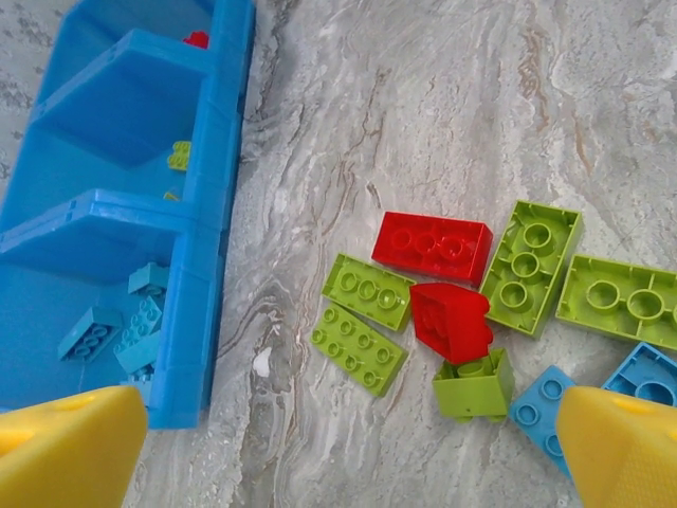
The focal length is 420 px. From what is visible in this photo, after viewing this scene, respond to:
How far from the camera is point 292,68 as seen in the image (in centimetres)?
39.8

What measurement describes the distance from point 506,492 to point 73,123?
50.6 cm

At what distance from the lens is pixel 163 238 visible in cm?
32.9

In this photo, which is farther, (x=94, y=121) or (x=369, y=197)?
(x=94, y=121)

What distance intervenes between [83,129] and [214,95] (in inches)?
7.38

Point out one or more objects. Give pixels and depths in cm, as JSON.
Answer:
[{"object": "loose legos", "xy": [450, 319], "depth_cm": 19.5}]

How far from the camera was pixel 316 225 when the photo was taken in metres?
0.320

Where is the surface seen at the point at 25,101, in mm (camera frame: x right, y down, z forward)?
(-464, -224, 599)

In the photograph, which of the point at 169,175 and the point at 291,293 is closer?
the point at 291,293

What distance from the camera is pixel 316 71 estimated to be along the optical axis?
1.233 feet

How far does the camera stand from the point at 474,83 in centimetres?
27.8

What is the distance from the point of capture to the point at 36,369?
0.405m

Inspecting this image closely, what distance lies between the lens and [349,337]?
263mm

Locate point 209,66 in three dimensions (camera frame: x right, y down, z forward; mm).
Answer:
(-120, -169, 370)

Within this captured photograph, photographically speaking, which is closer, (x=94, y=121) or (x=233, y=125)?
(x=233, y=125)

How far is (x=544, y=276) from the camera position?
0.204 meters

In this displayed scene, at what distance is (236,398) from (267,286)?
0.088 meters

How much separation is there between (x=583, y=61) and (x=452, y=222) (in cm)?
12.5
